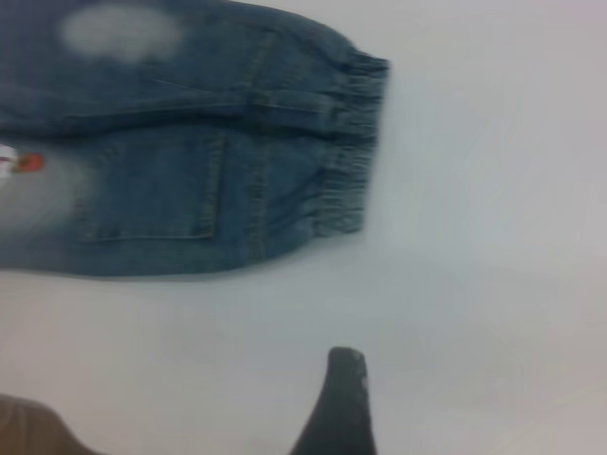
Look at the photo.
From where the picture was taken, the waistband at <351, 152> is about 498 millimeters away.
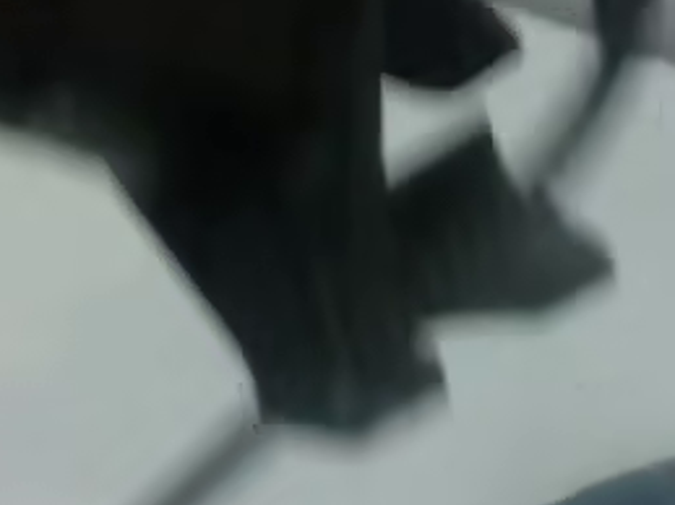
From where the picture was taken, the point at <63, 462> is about 678 millimeters away.
